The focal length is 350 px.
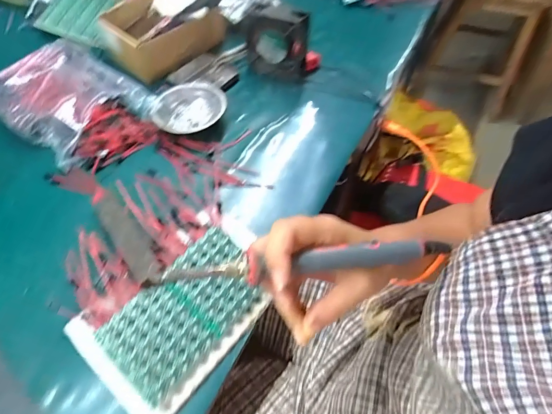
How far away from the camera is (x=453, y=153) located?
116.1cm

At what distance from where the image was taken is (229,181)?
21.63 inches

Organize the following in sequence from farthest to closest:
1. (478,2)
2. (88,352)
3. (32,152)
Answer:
(478,2)
(32,152)
(88,352)

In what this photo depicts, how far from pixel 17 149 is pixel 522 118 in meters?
2.054

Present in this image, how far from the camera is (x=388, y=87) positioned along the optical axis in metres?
0.720

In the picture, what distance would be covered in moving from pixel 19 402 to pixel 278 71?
65.6cm

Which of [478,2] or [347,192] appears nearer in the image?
[347,192]

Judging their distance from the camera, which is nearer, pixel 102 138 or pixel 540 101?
pixel 102 138

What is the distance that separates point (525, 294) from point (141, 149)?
0.547m

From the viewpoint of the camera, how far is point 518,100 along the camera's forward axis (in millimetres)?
1700

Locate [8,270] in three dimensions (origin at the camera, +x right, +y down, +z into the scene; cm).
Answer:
(-37.5, 8.9, 44.8)

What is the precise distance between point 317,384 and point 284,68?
21.98 inches

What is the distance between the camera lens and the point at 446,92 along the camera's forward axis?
1775mm

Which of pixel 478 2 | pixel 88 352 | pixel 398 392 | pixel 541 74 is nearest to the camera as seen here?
pixel 398 392

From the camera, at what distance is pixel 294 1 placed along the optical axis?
862 millimetres

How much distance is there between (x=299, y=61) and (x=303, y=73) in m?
0.027

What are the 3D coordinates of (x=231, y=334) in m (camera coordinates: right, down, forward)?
(-0.055, 0.154, 0.412)

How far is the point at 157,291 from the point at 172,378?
0.099 meters

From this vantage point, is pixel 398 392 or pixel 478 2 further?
pixel 478 2

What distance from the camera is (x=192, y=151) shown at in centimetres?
58.6

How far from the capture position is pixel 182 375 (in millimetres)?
376

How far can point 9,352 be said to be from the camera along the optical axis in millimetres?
392

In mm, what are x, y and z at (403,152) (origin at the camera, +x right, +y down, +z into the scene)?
(356, -155, 1027)
